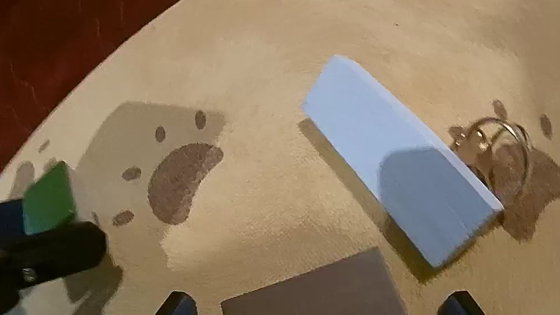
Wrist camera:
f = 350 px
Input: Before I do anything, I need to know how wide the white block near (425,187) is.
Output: 3.1 centimeters
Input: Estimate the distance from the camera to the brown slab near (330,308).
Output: 10.9 centimeters
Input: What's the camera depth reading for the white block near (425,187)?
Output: 11.3 centimeters
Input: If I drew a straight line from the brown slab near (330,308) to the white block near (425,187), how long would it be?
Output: 5.0 centimeters
